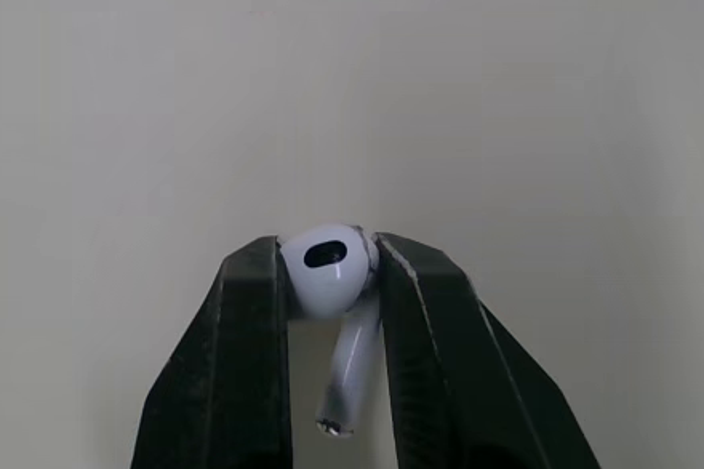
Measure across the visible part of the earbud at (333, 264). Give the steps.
True size ~ 1.3 cm
Edge pixels: (317, 227), (351, 305)
Apparent size = sqrt((351 - 317)**2 + (305 - 227)**2) = 85 px
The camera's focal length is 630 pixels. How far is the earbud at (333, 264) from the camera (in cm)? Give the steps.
Depth = focal length * true size / apparent size = 630 * 1.3 / 85 = 9.6 cm
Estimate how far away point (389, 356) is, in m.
0.085
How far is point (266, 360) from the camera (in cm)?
6.8
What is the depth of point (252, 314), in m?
0.074
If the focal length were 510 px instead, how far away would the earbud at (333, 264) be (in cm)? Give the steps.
Depth = focal length * true size / apparent size = 510 * 1.3 / 85 = 7.8 cm
